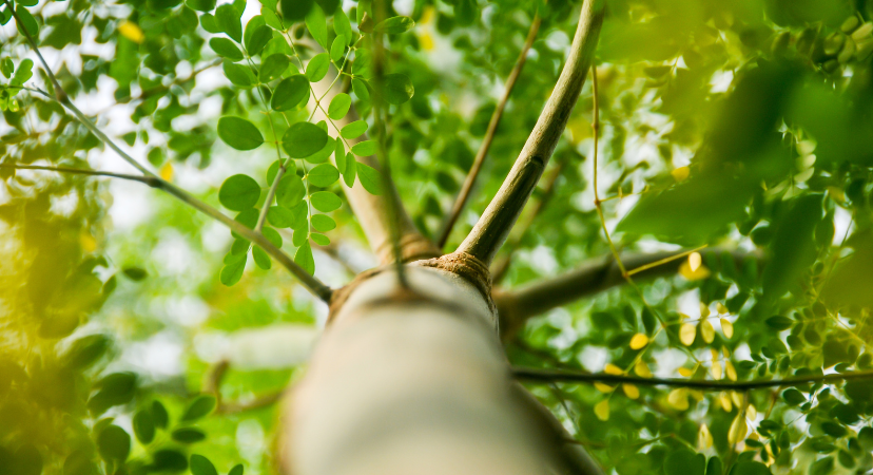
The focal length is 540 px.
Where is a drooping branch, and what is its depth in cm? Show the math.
Pixel: (171, 187)
Opposite edges: (3, 0), (329, 301)
Apparent size = sqrt((329 - 3)^2 + (301 - 0)^2) = 444 px
Actual size ≈ 28.0 cm
Distance = focal length * actual size / apparent size = 540 * 28.0 / 444 = 34.1 cm
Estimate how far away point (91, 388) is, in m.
0.417
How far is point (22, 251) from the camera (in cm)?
47.8
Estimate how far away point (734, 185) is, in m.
0.257
